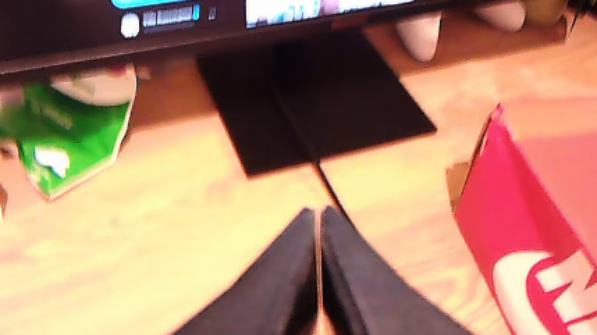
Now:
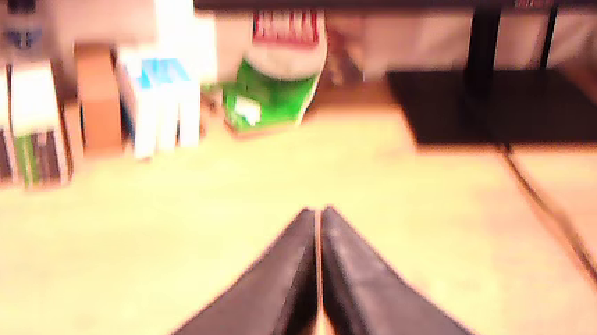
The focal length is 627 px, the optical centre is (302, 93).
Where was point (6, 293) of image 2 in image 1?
out of view
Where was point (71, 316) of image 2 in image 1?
out of view
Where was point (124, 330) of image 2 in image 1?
out of view
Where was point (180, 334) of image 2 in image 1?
on the gripper
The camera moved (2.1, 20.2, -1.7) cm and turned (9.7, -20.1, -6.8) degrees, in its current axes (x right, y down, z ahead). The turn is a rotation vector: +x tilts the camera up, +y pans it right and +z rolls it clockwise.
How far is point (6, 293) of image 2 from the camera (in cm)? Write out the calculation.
Same point in image 1: out of view, so can't triangulate
Depth ≈ 29.4 cm
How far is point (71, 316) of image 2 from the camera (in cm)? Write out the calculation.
Same point in image 1: out of view, so can't triangulate
Depth ≈ 28.2 cm
